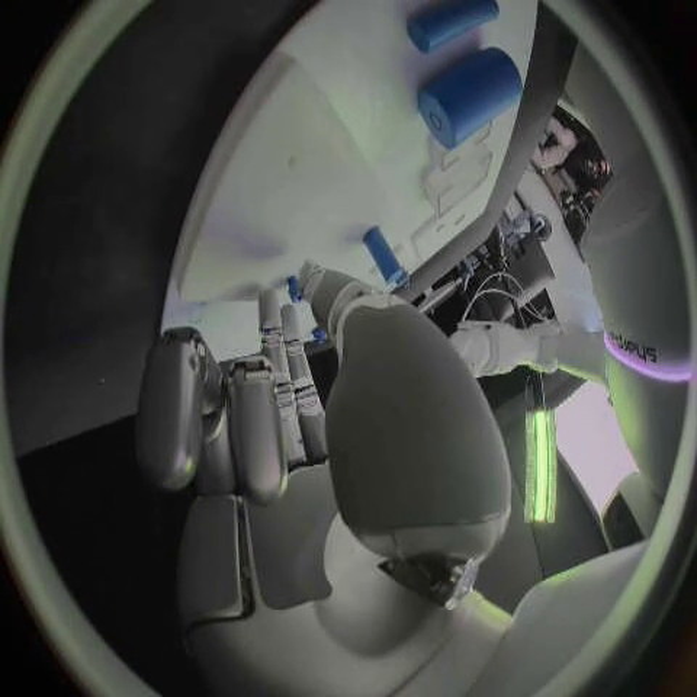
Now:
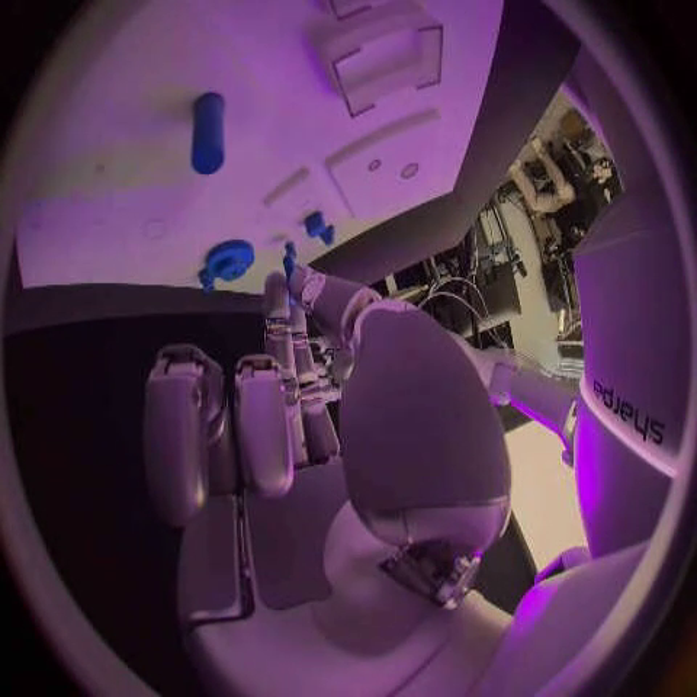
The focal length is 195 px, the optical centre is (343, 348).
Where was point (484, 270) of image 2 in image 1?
[511, 247]
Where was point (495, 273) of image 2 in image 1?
[522, 246]
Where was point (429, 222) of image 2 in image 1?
[465, 237]
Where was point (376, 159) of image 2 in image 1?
[440, 222]
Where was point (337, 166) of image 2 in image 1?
[417, 235]
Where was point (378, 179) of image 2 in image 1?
[438, 232]
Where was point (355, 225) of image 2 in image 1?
[418, 263]
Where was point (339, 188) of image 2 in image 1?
[415, 247]
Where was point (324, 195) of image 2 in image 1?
[406, 254]
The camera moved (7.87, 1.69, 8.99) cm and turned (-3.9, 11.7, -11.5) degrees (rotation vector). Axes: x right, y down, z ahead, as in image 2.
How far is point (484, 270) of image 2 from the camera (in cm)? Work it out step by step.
In image 1: (511, 247)
Lens distortion: too large to triangulate
Estimated depth ≈ 123.4 cm
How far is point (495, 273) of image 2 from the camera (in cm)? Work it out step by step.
In image 1: (522, 246)
Lens distortion: too large to triangulate
Estimated depth ≈ 118.2 cm
